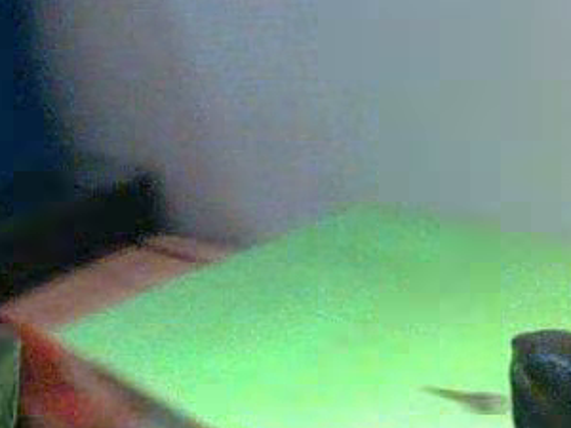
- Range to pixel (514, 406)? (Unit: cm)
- I'd estimate 10.4 centimetres.
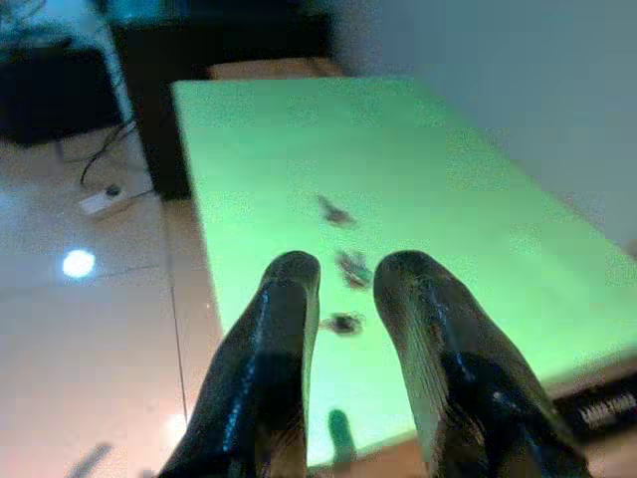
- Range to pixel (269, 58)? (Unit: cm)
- I'd estimate 94.2 centimetres.
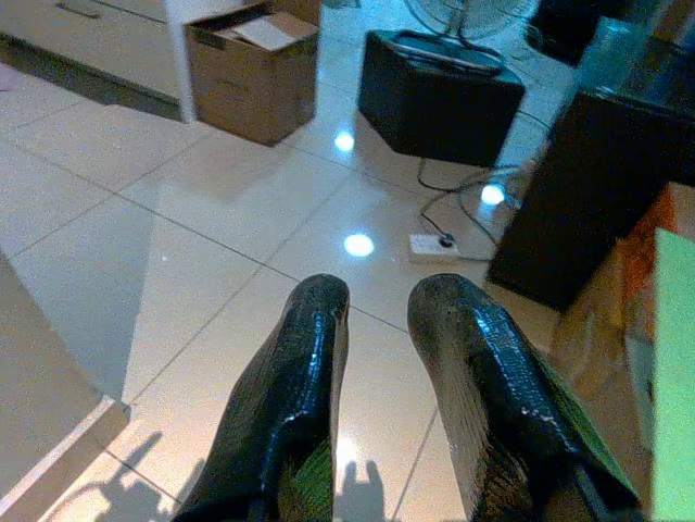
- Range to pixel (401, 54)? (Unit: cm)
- I'd estimate 126.8 centimetres.
